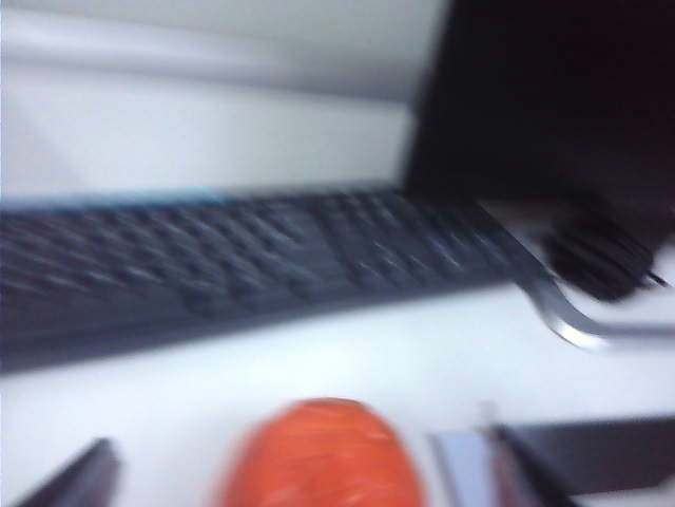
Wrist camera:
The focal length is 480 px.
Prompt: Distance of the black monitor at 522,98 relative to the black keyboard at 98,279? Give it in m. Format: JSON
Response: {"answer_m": 0.250}

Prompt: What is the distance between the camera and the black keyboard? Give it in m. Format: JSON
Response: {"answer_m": 0.264}

